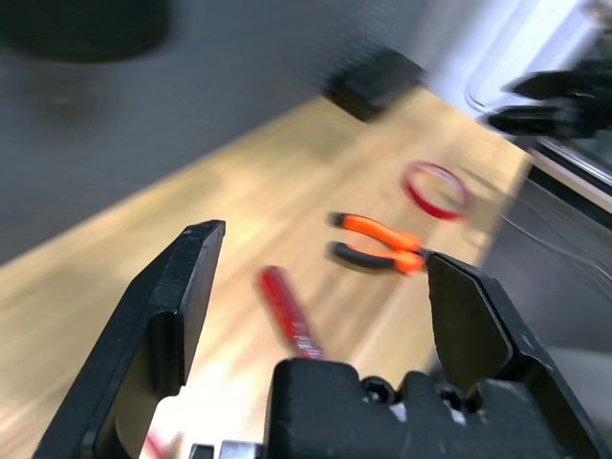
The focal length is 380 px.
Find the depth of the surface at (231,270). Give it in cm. Roughly 33.5 centimetres from the viewpoint.
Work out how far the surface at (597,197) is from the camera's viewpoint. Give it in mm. Maybe 1573 millimetres.
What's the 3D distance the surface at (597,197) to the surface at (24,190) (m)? 1.957 metres or so.
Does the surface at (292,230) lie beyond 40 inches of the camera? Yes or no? no
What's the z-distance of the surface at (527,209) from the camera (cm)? 157.1 centimetres.
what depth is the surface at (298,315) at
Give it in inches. Its depth is about 12.1 inches.
